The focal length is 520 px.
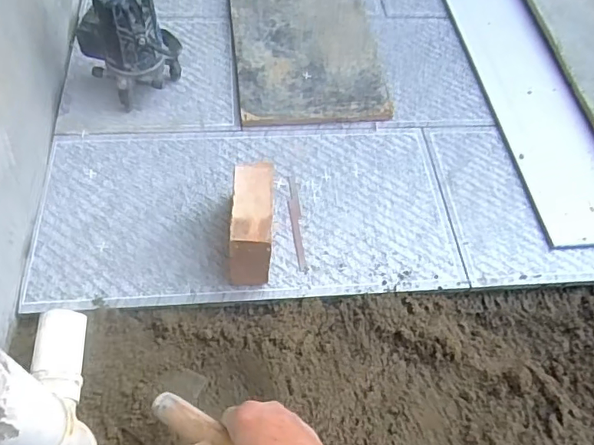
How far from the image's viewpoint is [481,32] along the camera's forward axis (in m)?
1.012

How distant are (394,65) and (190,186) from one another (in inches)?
17.67

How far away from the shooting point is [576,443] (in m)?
0.604

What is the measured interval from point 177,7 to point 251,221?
61.5cm

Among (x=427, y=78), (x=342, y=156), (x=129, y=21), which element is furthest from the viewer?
(x=427, y=78)

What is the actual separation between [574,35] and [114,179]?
85.8cm

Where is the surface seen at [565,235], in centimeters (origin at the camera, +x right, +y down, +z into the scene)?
(39.8, 1.9, 76.4)

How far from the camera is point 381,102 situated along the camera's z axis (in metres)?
0.874

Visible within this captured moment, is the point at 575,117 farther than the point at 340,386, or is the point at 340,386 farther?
the point at 575,117

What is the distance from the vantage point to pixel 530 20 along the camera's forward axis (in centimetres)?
101.6

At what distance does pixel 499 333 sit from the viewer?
0.709 meters

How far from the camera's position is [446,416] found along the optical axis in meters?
0.615

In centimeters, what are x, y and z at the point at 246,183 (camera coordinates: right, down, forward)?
(-6.2, -4.8, 63.5)

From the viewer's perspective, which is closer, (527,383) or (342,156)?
(527,383)

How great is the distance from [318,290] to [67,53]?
0.613m

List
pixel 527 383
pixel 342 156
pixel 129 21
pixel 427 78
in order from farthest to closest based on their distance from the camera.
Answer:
pixel 427 78 → pixel 342 156 → pixel 129 21 → pixel 527 383

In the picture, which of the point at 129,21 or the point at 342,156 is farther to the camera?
the point at 342,156

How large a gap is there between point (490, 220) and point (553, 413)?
0.279 meters

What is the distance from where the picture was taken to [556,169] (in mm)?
808

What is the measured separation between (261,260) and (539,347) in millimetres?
400

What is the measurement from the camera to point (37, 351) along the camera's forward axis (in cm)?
55.6

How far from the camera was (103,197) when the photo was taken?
0.750 m

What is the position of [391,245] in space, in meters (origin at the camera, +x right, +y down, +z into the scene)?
(0.135, 0.034, 0.741)
